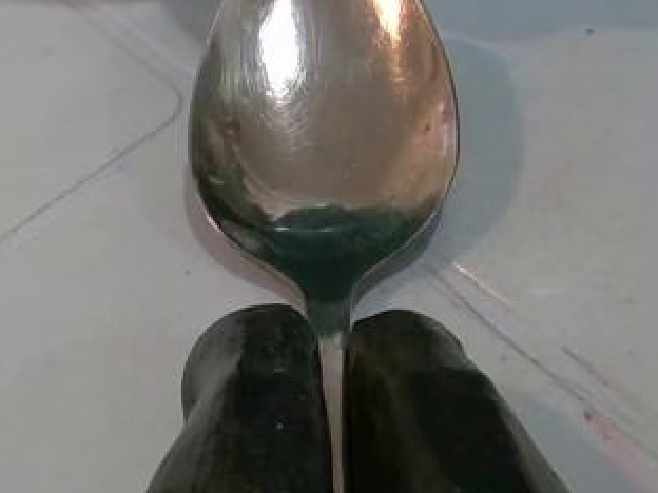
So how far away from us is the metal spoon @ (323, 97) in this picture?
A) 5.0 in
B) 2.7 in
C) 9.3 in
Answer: A) 5.0 in
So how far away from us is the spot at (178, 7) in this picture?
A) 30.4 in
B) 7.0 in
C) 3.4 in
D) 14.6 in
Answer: B) 7.0 in
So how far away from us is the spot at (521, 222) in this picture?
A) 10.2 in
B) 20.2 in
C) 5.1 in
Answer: C) 5.1 in
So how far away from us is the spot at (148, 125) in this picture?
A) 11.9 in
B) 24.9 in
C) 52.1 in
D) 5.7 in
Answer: D) 5.7 in
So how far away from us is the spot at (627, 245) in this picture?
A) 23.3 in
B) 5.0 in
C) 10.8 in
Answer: B) 5.0 in
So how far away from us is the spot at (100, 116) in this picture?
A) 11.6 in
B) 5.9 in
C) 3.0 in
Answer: B) 5.9 in
